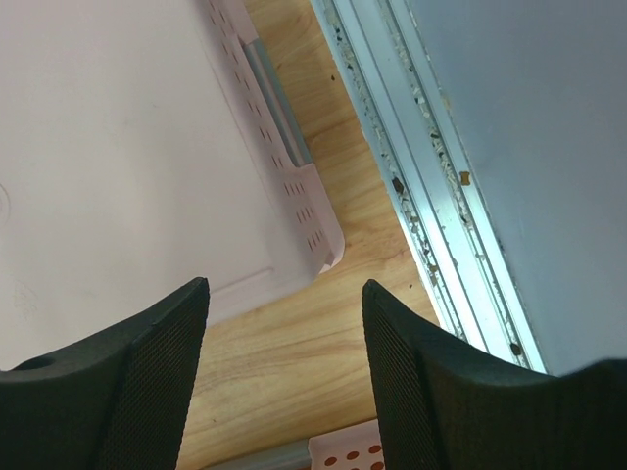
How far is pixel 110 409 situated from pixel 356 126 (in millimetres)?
222

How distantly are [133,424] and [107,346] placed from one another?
1.6 cm

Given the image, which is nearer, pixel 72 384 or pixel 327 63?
pixel 72 384

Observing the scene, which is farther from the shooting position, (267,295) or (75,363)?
(267,295)

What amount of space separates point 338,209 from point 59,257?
15.6 cm

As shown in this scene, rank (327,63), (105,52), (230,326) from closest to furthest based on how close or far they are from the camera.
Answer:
1. (105,52)
2. (327,63)
3. (230,326)

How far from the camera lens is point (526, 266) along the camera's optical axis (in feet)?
0.917

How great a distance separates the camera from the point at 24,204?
0.637 ft

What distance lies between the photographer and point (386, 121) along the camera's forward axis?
0.934 feet

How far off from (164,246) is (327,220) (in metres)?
0.103

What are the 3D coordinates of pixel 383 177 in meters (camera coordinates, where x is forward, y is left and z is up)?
(0.268, -0.044, 0.036)

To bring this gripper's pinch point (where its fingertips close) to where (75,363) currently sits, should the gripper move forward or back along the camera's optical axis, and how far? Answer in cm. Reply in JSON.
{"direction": "back", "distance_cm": 7.6}

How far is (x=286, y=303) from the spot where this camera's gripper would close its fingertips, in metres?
0.130

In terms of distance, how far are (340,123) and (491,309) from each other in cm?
17.3

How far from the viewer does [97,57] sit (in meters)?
0.185

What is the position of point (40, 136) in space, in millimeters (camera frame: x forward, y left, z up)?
(190, 127, 46)

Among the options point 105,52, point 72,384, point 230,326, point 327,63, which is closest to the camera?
point 72,384

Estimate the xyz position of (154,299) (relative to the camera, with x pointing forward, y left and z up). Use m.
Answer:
(0.194, 0.074, -0.030)

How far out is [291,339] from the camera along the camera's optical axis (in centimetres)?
27.9

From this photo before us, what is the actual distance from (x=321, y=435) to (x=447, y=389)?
0.250 meters

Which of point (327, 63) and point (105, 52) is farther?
point (327, 63)

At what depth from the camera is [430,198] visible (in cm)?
29.6

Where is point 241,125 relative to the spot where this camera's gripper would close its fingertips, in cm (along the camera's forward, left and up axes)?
(3.4, 2.1, 6.6)

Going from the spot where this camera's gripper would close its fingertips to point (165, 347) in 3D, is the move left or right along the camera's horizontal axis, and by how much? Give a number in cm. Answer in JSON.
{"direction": "left", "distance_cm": 2.5}

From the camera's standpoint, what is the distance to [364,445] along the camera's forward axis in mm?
279

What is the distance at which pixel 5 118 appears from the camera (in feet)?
0.626

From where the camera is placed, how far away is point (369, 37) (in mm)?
287
